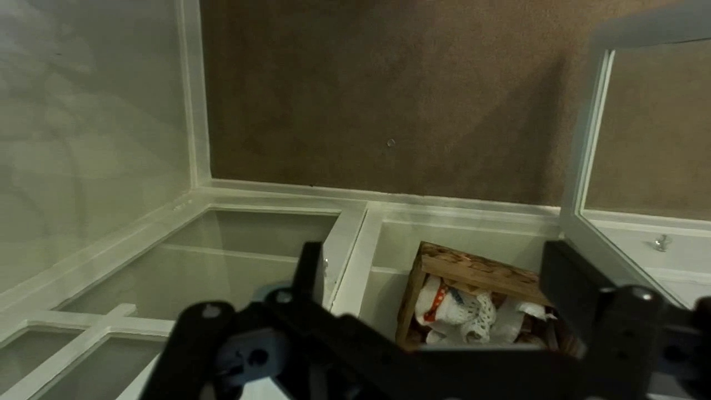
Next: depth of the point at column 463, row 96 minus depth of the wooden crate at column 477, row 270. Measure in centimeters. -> roughly 39.5 cm
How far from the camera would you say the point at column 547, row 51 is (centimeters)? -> roughly 103.7 cm
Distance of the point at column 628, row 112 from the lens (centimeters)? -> roughly 104.5 cm
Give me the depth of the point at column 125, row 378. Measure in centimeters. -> roughly 52.2 cm
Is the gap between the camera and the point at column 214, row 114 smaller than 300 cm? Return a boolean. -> true
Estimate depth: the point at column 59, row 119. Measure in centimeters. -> roughly 75.2 cm
